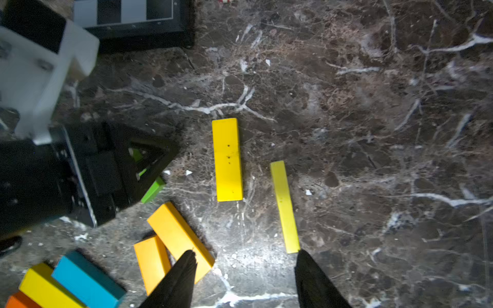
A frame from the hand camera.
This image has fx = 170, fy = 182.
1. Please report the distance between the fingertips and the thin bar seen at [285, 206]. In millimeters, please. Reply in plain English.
Right now, the thin bar seen at [285, 206] is 118 mm from the gripper tips.
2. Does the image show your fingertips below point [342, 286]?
No.
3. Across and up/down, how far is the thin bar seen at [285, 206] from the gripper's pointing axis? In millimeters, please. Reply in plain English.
Aligning the claw with the thin bar seen at [285, 206] in the gripper frame takes 47 mm right and 52 mm down.
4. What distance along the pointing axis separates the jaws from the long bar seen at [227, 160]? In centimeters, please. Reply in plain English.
The gripper's remaining advance to be level with the long bar seen at [227, 160] is 11.3 cm.
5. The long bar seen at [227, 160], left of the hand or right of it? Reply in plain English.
To line up with the long bar seen at [227, 160], the gripper must shift left.
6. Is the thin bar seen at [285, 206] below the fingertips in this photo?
No.
